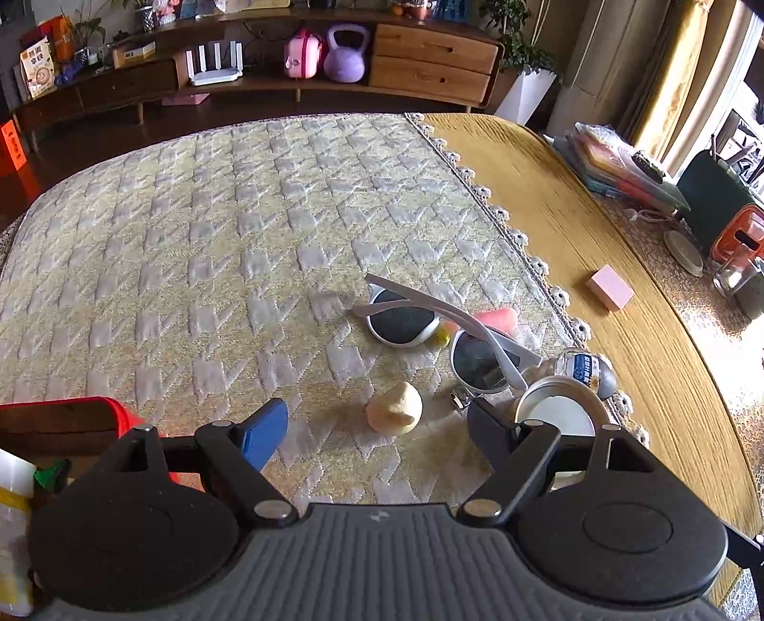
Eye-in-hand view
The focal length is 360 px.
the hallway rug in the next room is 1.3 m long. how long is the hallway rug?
the hallway rug is 1.3 m long.
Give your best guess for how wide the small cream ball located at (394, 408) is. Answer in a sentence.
I'd estimate 1.2 inches.
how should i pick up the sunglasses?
grip them gently by the frame or an arm, and avoid touching or scratching the lenses.
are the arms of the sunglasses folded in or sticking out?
sticking out
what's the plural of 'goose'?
geese
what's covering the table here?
it's covered with a patterned, quilted-looking cloth with a lacy edge, over a gold-coloured one.
